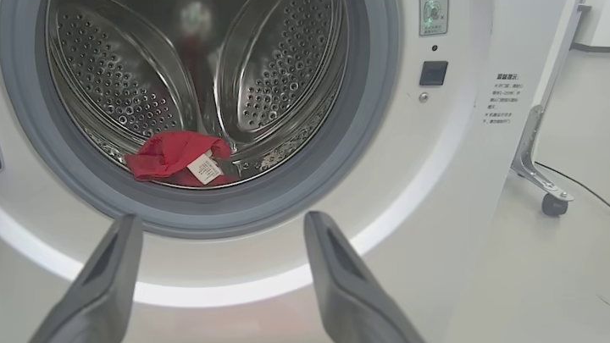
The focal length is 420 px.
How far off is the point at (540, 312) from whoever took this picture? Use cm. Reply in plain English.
The point at (540, 312) has a depth from the camera of 80.0 centimetres.
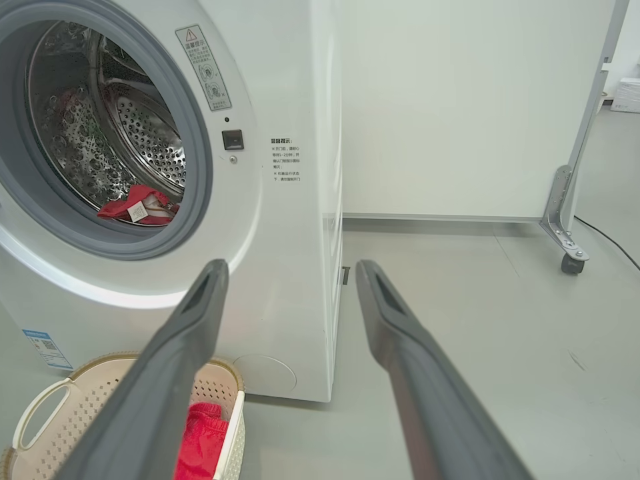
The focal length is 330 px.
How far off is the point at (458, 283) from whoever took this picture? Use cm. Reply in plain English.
The point at (458, 283) has a depth from the camera of 83.7 centimetres.
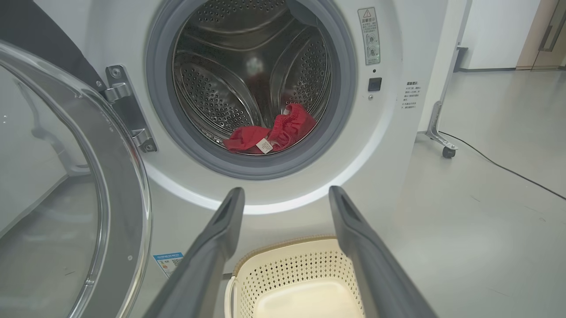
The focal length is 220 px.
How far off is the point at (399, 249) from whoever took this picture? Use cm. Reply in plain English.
The point at (399, 249) has a depth from the camera of 57.6 centimetres.
